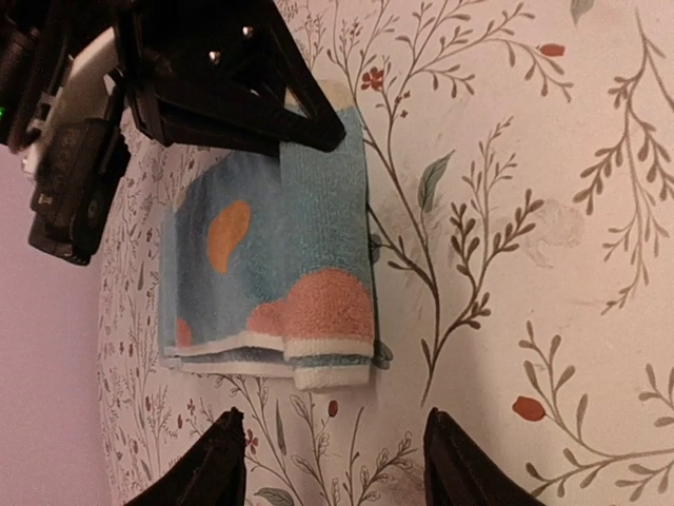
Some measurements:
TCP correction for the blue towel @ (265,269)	Left 33 millimeters, up 6 millimeters
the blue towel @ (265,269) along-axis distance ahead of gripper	85 millimeters
